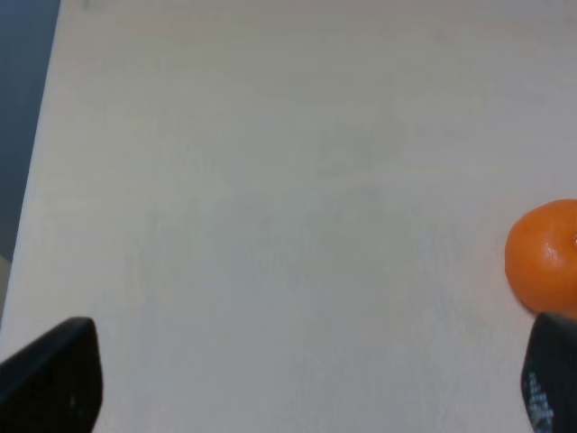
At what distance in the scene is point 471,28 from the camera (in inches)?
19.73

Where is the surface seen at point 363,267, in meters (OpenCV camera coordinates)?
(0.054, 0.038, 0.389)

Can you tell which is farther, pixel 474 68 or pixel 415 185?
pixel 474 68

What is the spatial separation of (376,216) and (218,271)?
0.124 meters

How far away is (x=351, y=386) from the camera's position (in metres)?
0.347

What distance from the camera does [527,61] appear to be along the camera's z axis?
1.563 ft

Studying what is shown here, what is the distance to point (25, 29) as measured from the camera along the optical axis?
612 mm

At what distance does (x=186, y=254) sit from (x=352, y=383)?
0.150 meters

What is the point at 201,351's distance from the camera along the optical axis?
1.201 ft

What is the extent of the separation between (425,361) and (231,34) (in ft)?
1.130

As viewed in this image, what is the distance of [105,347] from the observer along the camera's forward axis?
37.2 cm

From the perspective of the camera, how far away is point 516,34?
493 millimetres

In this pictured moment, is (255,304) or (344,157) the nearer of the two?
(255,304)

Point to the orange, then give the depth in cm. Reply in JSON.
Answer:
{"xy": [545, 256], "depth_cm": 33.9}

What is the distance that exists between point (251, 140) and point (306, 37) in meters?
0.127

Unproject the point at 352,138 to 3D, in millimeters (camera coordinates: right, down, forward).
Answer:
(52, -62, 448)

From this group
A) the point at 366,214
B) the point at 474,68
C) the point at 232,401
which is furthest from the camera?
the point at 474,68

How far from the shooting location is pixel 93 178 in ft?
1.465
